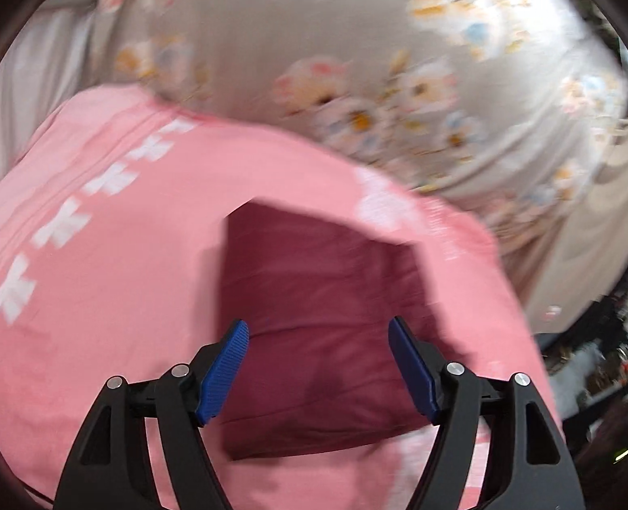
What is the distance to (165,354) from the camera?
0.221 meters

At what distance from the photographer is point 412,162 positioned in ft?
2.345

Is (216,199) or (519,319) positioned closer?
(216,199)

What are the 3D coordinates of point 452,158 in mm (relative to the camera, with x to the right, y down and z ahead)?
(445, -309, 668)

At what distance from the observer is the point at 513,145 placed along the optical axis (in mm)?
555

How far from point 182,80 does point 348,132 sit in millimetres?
523

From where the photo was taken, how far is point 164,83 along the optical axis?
51.1 centimetres

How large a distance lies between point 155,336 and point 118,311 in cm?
6.2

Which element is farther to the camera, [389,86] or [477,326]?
[389,86]

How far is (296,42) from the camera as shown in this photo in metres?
0.431

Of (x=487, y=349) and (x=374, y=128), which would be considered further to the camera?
(x=374, y=128)

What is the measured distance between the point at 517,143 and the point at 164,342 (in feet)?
3.286

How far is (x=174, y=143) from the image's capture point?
50.4cm

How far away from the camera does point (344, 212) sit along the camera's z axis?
1.806 ft

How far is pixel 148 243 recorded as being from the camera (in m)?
0.314

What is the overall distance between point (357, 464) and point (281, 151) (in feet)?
2.149

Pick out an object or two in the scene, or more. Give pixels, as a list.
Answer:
- beige cloth (580, 242)

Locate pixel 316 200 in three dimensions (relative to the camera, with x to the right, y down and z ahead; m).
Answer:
(0.004, -0.121, 0.538)
